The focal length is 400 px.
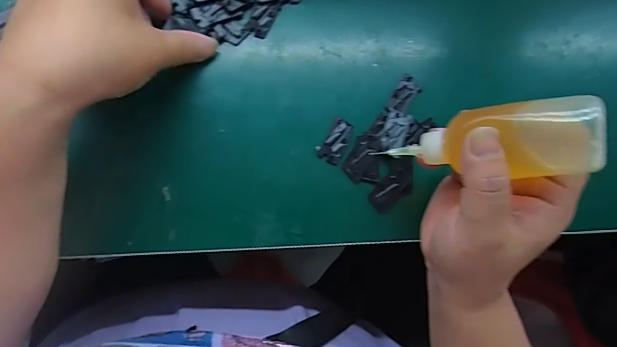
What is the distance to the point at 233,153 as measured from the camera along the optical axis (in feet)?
0.958

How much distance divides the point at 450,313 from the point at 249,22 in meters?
0.253

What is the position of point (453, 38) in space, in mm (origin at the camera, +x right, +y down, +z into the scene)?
(283, -264, 780)

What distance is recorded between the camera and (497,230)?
0.702 ft

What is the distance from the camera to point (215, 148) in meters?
0.291

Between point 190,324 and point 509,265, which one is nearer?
point 509,265

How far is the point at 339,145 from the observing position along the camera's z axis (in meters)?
0.298

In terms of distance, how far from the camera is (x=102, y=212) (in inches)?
10.88

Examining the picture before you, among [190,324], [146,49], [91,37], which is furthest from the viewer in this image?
[190,324]

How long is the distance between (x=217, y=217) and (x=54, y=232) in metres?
0.101

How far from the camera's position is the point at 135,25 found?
230mm

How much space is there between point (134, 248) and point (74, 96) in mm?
113

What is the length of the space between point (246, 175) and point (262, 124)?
39 mm

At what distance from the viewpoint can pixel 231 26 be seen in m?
0.301

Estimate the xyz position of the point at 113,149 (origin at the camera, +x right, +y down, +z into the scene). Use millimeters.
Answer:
(-139, -17, 286)

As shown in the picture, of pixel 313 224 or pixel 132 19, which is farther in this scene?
pixel 313 224

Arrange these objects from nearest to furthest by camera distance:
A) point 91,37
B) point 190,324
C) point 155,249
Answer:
point 91,37 → point 155,249 → point 190,324

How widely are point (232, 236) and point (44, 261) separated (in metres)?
0.117

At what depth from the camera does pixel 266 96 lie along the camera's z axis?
0.298 metres

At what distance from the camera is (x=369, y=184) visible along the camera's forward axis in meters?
0.297

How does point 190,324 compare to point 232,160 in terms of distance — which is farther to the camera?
point 190,324

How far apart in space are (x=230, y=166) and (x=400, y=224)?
0.132 m

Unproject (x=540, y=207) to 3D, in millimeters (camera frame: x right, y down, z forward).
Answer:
(129, 19, 223)
